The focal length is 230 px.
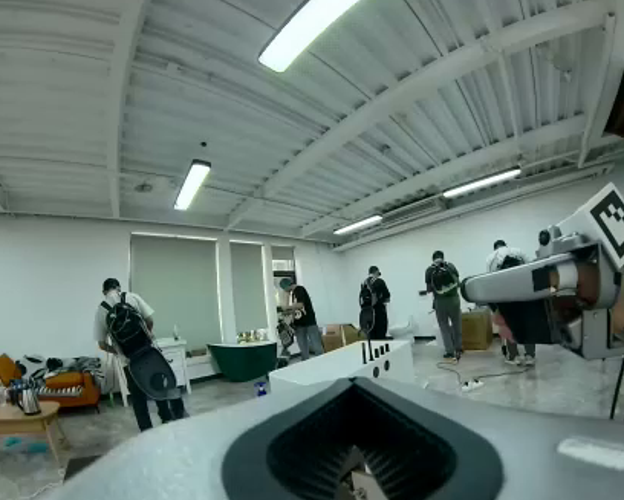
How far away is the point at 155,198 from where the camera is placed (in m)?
3.300

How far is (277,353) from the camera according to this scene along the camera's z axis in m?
4.107

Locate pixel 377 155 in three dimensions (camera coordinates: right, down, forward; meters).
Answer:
(0.817, -1.250, 2.825)

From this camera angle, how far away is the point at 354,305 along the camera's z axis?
570.1cm

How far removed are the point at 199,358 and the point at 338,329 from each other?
104.44 inches

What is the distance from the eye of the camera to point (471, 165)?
106.46 inches

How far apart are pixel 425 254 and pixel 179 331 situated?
198.58 inches

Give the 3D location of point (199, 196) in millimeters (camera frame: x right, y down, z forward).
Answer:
(-1765, -849, 3492)

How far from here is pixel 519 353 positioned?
6.961ft

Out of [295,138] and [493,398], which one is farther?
[295,138]

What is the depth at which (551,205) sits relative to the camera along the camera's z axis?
280.2 cm

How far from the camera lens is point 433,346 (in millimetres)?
3828

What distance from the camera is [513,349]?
2.117m

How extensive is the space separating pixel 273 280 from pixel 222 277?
1.106m

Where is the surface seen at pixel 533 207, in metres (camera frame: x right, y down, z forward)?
(3.945, -0.884, 3.053)

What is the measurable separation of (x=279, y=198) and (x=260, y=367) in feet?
9.483

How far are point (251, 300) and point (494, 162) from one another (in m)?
5.101

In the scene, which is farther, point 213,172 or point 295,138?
point 213,172

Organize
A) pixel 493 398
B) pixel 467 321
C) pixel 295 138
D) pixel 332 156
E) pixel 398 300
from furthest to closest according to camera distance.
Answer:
1. pixel 398 300
2. pixel 467 321
3. pixel 332 156
4. pixel 295 138
5. pixel 493 398

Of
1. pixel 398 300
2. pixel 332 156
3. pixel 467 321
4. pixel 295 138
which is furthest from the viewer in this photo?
pixel 398 300

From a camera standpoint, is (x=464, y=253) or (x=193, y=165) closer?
(x=193, y=165)

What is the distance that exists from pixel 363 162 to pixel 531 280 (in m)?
3.140

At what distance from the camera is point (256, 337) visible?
177.62 inches
